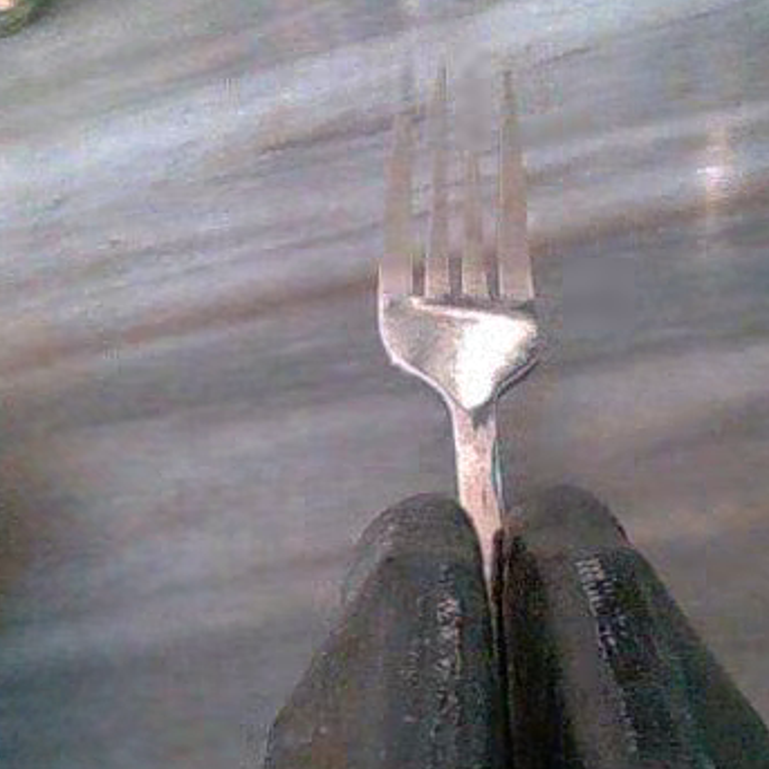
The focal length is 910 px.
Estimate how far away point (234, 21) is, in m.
0.300
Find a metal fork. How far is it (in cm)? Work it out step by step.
Location: (467, 339)
Edge pixels: (379, 330), (534, 322)
Apparent size = √((534 - 379)² + (330 - 322)²) = 155 px
Real size ≈ 2.4 cm
Distance from the camera = focal length × real size / apparent size = 910 × 2.4 / 155 = 14.1 cm
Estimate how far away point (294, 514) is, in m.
0.131
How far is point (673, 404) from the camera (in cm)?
12.6
